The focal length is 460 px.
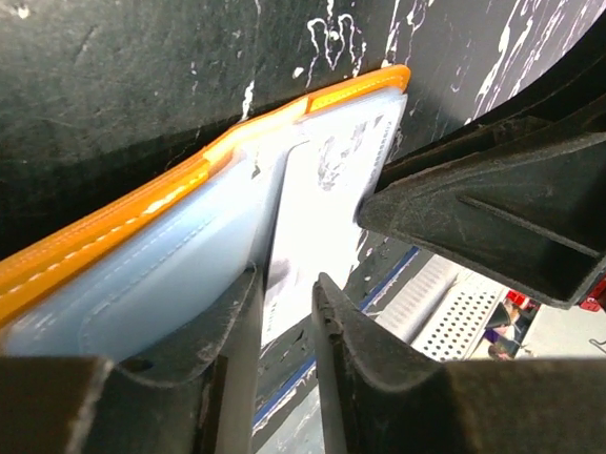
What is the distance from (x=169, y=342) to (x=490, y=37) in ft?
0.75

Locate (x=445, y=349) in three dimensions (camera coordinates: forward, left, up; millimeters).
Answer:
(791, -246, -211)

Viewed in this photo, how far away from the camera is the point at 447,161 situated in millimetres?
172

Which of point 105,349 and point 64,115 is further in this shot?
point 105,349

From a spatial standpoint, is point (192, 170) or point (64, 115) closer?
point (64, 115)

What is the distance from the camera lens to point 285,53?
0.350 feet

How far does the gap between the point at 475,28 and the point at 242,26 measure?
158mm

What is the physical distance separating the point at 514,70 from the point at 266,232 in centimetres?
27.8

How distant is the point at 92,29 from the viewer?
0.218 ft

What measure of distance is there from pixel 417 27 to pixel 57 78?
12.8cm

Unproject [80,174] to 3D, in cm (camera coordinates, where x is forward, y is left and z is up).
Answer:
(7.8, 3.9, 0.9)

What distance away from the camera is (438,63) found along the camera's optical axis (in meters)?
0.19

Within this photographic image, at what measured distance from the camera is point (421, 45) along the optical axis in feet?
0.56

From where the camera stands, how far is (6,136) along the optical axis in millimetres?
64

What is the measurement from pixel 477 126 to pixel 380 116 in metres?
0.05

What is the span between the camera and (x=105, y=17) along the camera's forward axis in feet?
0.22

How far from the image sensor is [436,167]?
0.515 ft

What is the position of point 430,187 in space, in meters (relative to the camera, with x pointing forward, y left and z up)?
(0.155, -0.043, 0.013)

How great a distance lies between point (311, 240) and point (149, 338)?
0.221 feet

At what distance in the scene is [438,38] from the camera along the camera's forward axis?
7.02 inches

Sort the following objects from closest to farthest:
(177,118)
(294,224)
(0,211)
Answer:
(0,211)
(177,118)
(294,224)

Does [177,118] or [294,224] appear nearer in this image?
[177,118]

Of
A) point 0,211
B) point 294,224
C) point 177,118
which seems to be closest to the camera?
point 0,211
